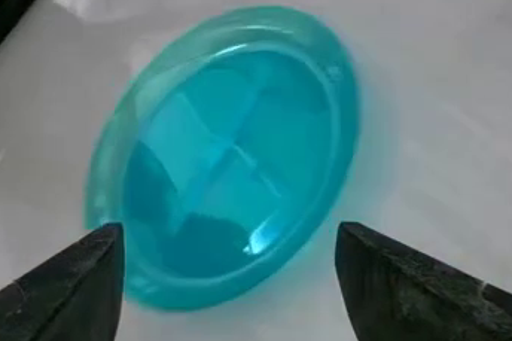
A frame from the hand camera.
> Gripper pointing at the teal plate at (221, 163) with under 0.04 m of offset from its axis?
Yes
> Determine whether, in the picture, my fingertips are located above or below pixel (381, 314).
Above.
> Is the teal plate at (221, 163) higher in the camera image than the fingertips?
Yes.
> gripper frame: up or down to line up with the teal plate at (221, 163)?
Down.
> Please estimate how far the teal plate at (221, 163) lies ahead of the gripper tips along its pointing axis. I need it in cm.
Approximately 12.9 cm.
